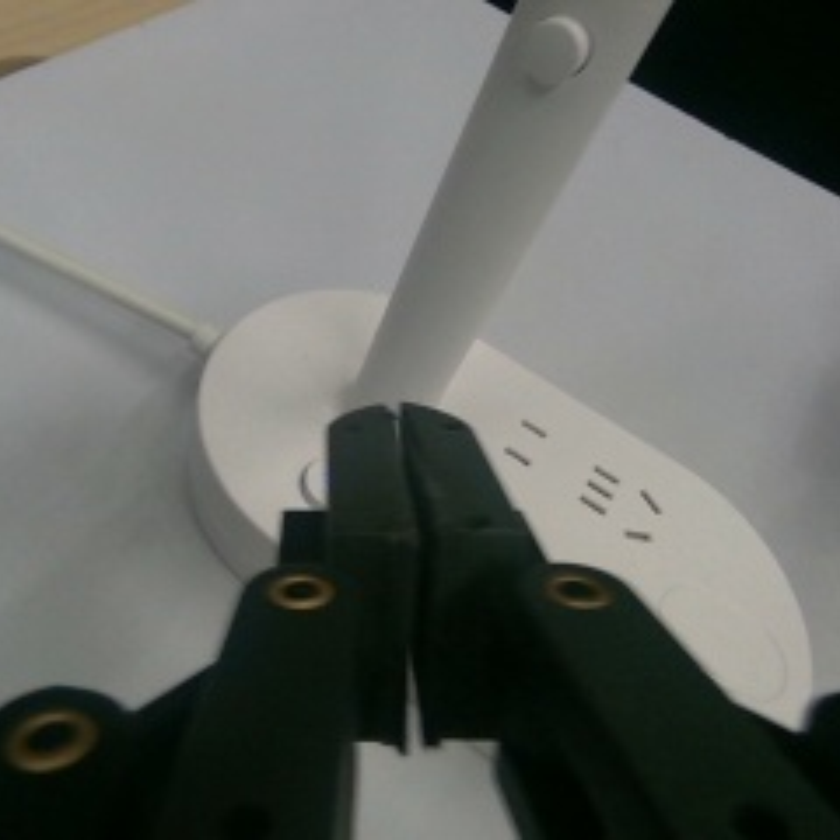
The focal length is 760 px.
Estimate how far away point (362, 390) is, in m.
0.198
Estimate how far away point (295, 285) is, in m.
0.278
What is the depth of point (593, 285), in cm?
31.7
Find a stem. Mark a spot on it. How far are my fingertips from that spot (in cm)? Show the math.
Where the fingertips would meet: pixel (386, 470), depth ≈ 11.4 cm
Stem: pixel (474, 194), depth ≈ 14.3 cm
Ahead = object depth − fingertip depth = 14.3 − 11.4 = 2.9 cm
Right of the fingertips ≈ 1.9 cm
Down from the fingertips ≈ -5.0 cm
Distance = √(ahead² + right² + down²) = √(2.9² + 1.9² + (-5.0)²) = 6.1 cm
